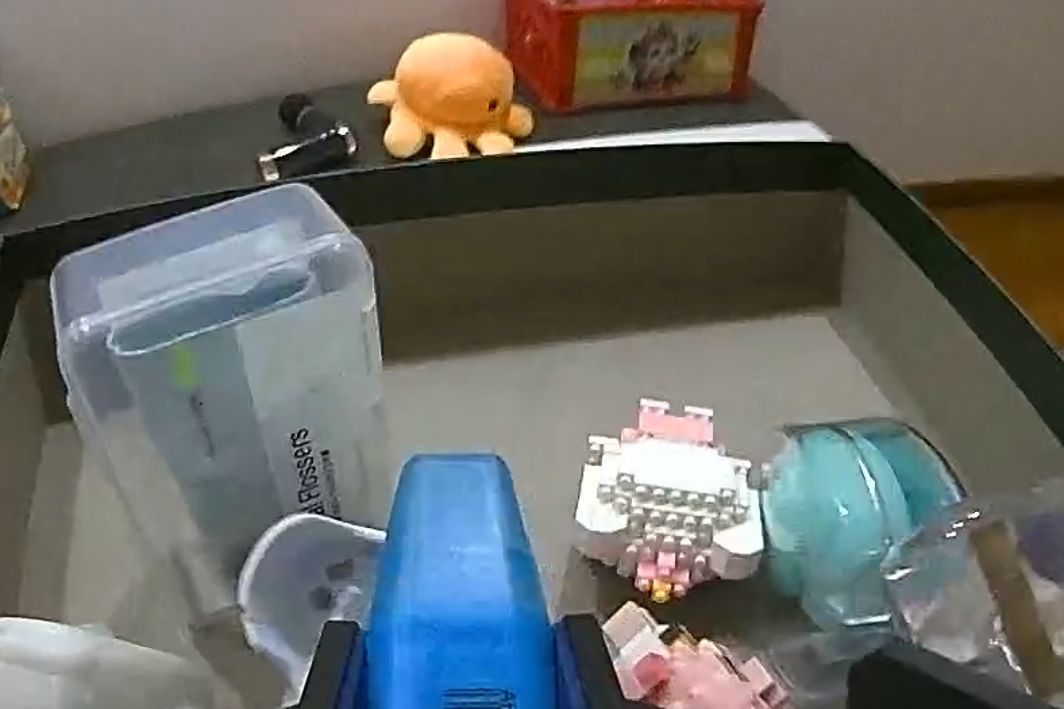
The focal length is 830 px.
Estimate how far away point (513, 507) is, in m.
0.125
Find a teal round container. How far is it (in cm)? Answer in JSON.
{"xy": [848, 515], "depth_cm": 15.6}
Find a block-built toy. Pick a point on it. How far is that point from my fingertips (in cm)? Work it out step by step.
Where the fingertips would meet: pixel (449, 646), depth ≈ 13.1 cm
Block-built toy: pixel (665, 509), depth ≈ 17.9 cm
Ahead = object depth - fingertip depth = 17.9 - 13.1 = 4.8 cm
Right of the fingertips ≈ 4.8 cm
Down from the fingertips ≈ -1.7 cm
Straight-line distance = √(ahead² + right² + down²) = √(4.8² + 4.8² + (-1.7)²) = 7.0 cm
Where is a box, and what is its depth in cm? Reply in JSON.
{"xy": [983, 297], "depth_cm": 20.1}
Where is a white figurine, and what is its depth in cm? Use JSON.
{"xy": [64, 704], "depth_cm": 12.6}
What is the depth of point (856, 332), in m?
0.264
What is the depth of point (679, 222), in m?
0.259
